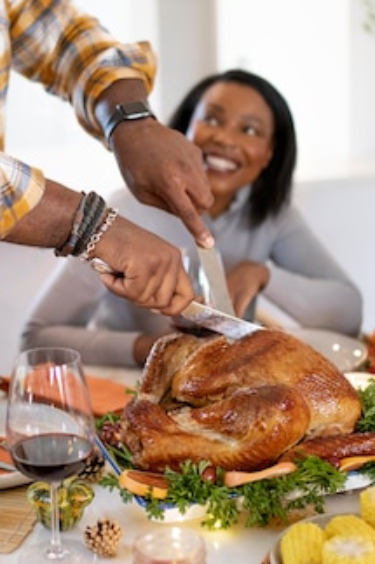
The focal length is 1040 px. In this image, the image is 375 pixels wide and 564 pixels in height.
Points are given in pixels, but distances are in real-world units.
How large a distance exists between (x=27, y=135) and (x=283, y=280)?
10.6 ft

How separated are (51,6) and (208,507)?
1037mm

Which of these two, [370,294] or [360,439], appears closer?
[360,439]

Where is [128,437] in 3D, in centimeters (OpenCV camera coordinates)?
(-8, 20, 134)

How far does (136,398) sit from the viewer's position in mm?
1423

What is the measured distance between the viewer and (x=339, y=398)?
4.68 ft

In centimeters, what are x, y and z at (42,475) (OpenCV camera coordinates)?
(-16, 21, 117)

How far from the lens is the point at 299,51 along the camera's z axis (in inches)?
153

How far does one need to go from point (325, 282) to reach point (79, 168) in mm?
1406

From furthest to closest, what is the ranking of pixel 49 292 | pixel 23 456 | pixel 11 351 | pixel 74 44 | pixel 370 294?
pixel 370 294, pixel 11 351, pixel 49 292, pixel 74 44, pixel 23 456

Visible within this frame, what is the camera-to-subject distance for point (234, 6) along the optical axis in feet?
14.2

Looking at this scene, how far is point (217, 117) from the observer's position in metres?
2.41

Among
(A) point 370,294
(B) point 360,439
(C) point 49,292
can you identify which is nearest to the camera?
(B) point 360,439

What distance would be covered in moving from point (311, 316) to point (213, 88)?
58 cm

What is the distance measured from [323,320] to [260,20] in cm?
201

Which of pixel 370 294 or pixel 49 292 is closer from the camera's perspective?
pixel 49 292

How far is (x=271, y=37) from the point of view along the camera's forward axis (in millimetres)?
4043

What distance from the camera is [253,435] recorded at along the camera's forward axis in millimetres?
1300

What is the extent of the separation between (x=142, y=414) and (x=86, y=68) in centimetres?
75

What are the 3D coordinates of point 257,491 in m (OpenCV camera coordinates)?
(0.08, 0.25, 1.26)

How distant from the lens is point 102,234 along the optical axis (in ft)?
4.50

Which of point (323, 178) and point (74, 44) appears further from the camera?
point (323, 178)

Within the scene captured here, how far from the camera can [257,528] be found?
1.31 meters
